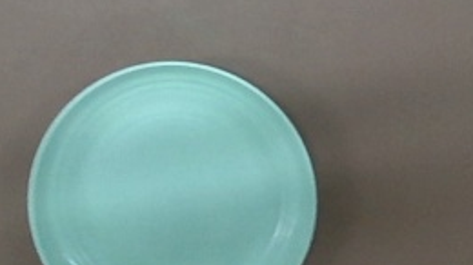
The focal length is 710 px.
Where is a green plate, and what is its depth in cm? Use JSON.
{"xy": [171, 184], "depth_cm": 50.7}
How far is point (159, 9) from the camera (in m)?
0.503
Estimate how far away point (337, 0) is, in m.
0.501
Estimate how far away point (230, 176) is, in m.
0.506
